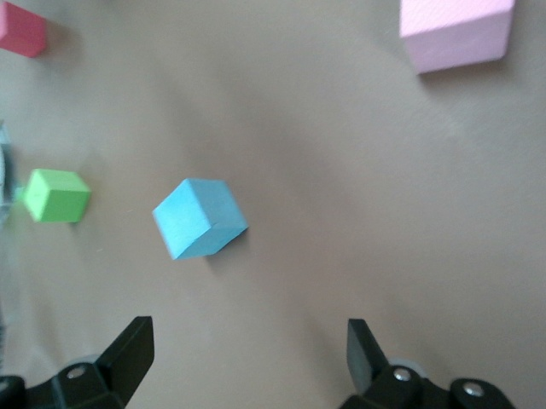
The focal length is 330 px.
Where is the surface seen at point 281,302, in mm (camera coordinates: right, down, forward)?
(6, 97, 332)

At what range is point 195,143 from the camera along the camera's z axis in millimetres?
405

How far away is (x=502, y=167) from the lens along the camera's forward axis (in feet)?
0.770

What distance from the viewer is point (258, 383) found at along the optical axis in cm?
34.2

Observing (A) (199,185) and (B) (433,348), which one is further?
(A) (199,185)

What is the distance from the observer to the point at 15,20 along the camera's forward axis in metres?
0.594

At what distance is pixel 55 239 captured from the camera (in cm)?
59.5

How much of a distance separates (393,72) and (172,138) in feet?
0.913

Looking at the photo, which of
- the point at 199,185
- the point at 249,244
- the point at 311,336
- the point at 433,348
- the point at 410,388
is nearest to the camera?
the point at 410,388

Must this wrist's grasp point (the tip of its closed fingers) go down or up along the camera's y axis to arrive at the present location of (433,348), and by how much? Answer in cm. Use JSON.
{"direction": "down", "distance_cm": 5.1}

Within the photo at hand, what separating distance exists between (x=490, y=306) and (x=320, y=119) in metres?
0.207

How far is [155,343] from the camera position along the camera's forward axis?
43.7 centimetres

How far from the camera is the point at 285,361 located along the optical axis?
0.326 m

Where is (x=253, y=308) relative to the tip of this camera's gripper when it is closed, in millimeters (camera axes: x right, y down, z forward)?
(-12, 49, 187)

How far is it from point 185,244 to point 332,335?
0.163m

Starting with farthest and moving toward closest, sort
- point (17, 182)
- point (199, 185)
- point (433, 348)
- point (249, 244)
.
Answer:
point (17, 182) > point (249, 244) > point (199, 185) > point (433, 348)

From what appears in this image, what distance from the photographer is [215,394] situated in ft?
1.228

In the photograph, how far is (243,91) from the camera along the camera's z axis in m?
0.365

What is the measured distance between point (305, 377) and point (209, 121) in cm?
29.7

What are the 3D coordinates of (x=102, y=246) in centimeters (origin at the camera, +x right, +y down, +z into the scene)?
(-26.8, 6.4, 51.0)

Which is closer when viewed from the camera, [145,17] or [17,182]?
[145,17]

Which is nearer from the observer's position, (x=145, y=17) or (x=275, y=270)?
(x=275, y=270)

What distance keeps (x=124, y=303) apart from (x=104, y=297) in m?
0.051

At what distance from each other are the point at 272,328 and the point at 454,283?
0.177 meters

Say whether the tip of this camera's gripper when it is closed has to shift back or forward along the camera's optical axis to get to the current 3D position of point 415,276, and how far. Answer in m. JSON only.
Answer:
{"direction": "forward", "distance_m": 0.100}

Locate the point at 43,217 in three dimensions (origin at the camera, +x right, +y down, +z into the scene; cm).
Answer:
(-35.6, 1.8, 50.1)

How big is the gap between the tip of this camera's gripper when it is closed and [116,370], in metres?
0.066
